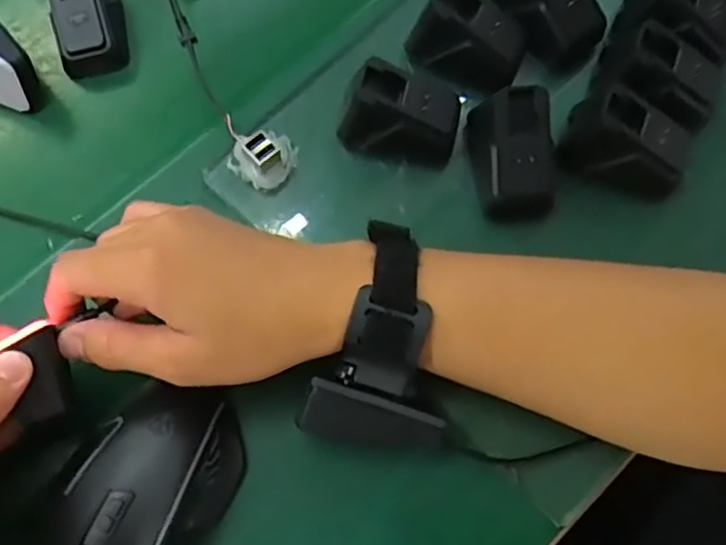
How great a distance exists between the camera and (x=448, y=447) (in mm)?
332

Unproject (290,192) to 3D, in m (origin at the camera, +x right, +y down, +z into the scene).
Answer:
(-0.042, -0.046, 0.382)

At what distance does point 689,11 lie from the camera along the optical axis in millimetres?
385

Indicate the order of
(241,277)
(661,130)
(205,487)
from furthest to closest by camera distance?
(661,130) > (205,487) > (241,277)

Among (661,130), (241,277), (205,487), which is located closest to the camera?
(241,277)

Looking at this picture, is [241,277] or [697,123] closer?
[241,277]

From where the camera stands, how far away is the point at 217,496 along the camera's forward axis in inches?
12.97

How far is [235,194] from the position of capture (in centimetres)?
38.0

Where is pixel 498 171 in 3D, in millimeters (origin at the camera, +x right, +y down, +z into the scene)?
(73, -55, 363)

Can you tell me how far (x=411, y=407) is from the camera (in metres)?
0.323

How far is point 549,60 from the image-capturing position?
0.411 m

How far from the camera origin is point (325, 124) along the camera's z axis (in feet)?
1.297

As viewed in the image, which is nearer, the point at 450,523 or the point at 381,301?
the point at 381,301

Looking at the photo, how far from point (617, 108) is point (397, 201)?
0.127 m

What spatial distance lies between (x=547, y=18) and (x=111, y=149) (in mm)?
277

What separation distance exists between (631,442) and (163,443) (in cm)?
22.3

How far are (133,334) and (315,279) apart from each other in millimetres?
86

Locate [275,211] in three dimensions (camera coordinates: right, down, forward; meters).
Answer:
(-0.050, -0.035, 0.378)

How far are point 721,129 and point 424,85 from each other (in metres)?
0.176

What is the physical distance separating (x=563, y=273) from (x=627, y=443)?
87mm

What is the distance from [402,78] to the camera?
36.8 centimetres

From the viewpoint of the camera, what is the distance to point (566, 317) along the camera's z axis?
313 millimetres

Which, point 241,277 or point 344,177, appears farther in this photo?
point 344,177
